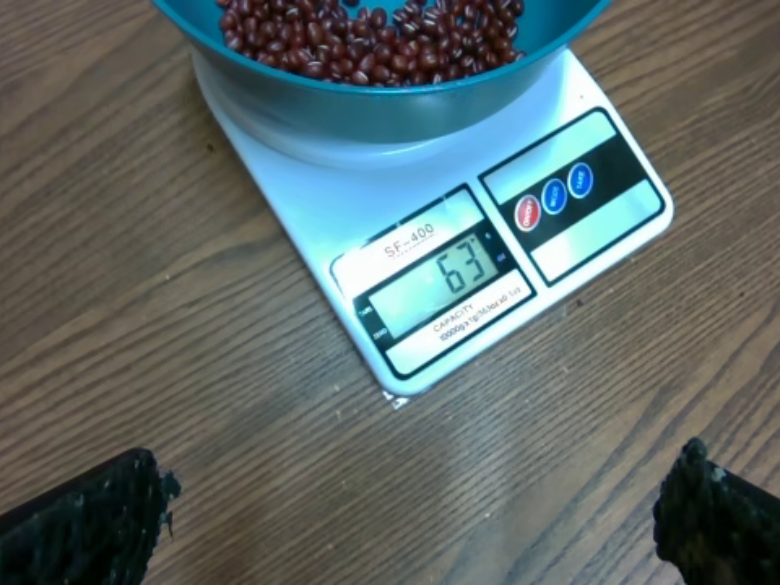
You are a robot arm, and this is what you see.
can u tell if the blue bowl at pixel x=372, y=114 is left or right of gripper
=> left
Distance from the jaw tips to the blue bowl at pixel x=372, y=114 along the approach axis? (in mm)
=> about 92 millimeters
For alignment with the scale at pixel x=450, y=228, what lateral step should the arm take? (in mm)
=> 12 millimeters right
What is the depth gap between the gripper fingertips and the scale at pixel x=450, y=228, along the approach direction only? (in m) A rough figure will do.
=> about 0.14 meters
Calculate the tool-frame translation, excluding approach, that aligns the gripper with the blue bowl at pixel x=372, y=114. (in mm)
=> 14 millimeters left, 51 millimeters up
